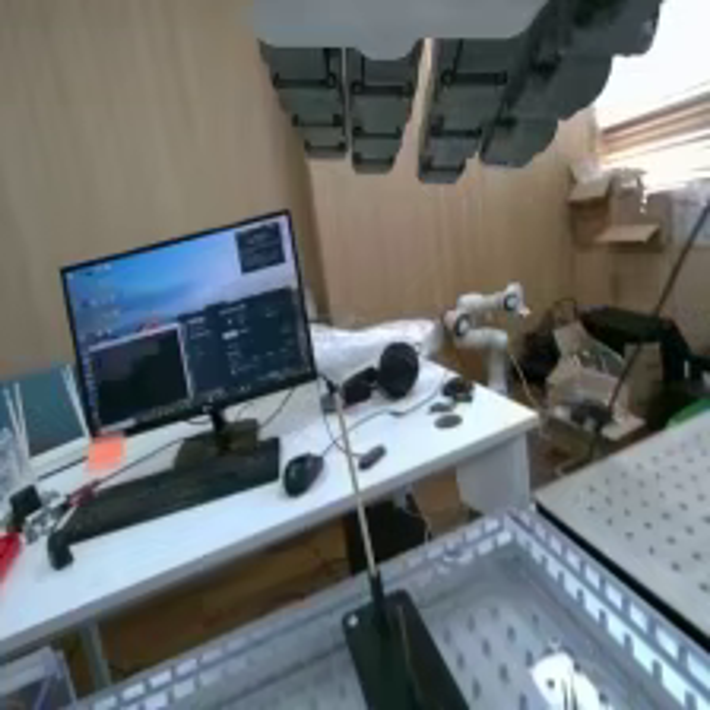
[request] Give the position of the monitor in the camera frame (x right, y down, z forward), in meters.
[reply] (-0.377, -0.034, 1.013)
